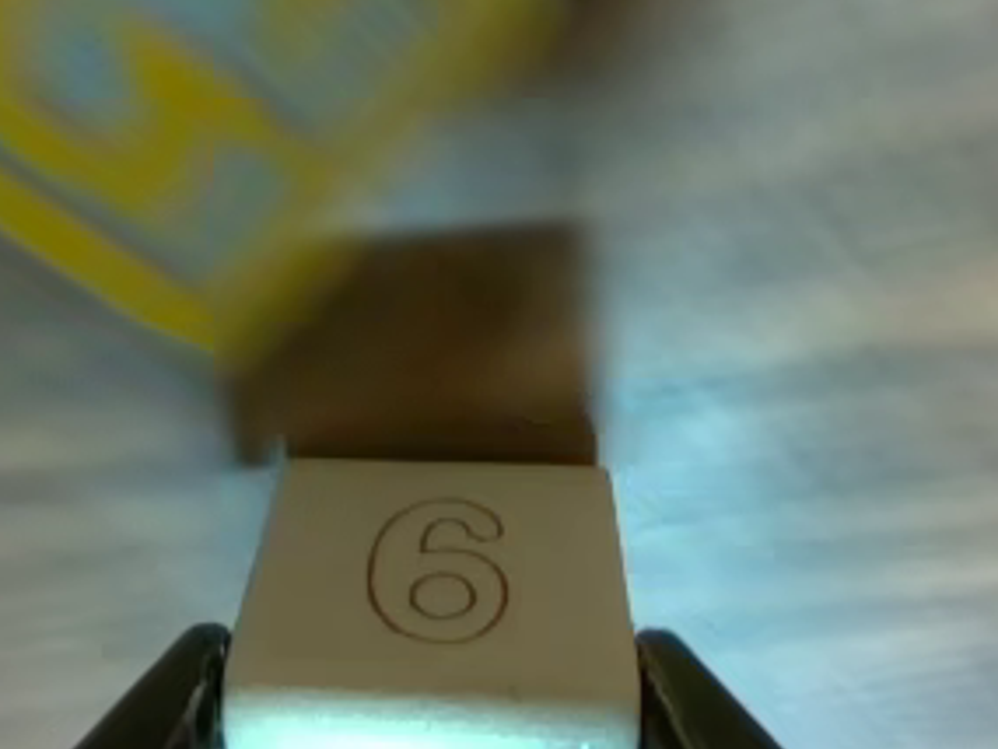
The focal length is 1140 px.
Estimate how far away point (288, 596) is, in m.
0.089
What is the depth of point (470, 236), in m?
0.097
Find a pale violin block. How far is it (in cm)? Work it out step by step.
Position in the image: (432, 670)
Edges: (225, 686), (639, 686)
Size in the image = 639 − 225 = 414 px
Real size ≈ 3.0 cm
Distance from the camera = focal length × real size ÷ size in the image = 1140 × 3.0 ÷ 414 = 8.3 cm
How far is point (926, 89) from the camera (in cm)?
9.1
